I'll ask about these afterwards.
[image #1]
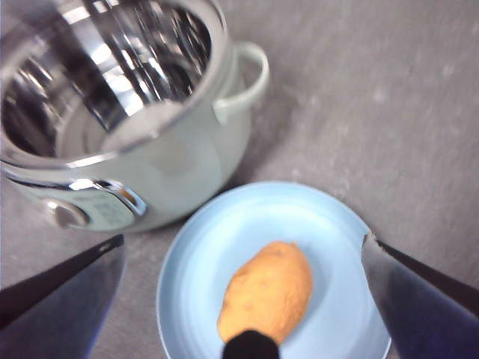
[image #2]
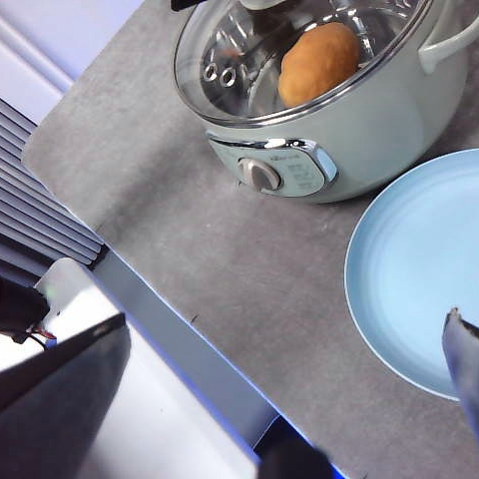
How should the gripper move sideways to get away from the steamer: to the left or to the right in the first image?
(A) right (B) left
A
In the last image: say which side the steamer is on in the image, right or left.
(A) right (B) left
A
